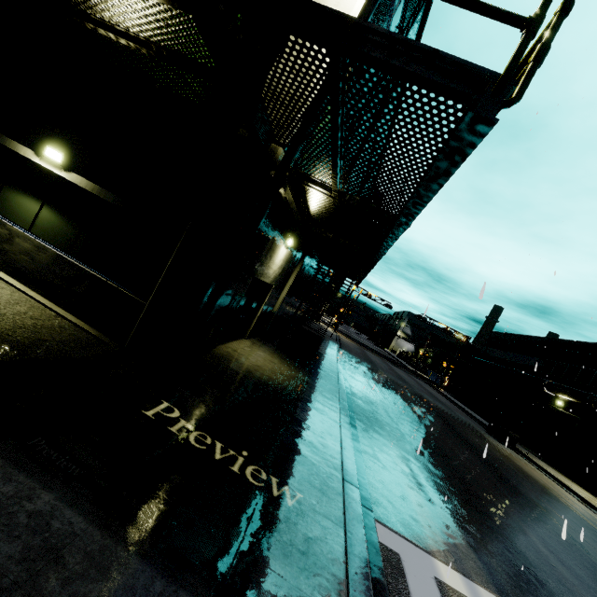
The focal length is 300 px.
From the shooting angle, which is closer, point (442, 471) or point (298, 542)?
point (298, 542)

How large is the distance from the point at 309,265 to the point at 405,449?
10.5 metres

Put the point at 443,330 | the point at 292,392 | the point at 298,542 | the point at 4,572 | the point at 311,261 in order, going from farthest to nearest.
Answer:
the point at 443,330 → the point at 311,261 → the point at 292,392 → the point at 298,542 → the point at 4,572

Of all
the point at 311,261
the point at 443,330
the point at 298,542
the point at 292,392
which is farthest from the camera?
the point at 443,330

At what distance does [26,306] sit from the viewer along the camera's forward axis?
586cm

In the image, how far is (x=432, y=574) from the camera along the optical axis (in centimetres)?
463

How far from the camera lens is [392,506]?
592cm

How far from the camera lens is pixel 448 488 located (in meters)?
8.43

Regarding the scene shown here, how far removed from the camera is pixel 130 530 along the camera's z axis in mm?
2686

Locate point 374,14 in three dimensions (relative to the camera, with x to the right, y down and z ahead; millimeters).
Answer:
(1864, -6966, 7320)

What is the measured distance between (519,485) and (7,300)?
18742 mm

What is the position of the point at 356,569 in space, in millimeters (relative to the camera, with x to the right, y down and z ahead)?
(694, 3225, 3553)

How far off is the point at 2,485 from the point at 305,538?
123 inches

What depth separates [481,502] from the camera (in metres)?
8.73

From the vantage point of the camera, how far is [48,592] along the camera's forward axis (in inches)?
79.9

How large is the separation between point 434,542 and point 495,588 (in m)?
1.07

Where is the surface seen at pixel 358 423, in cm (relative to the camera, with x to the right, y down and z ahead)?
(198, 413, 984)

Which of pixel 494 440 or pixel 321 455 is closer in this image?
pixel 321 455

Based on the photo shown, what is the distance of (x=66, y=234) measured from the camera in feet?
21.7

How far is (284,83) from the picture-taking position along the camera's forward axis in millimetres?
4047

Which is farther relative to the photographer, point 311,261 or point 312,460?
point 311,261

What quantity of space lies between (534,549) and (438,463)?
120 inches

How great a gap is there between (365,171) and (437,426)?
623 inches
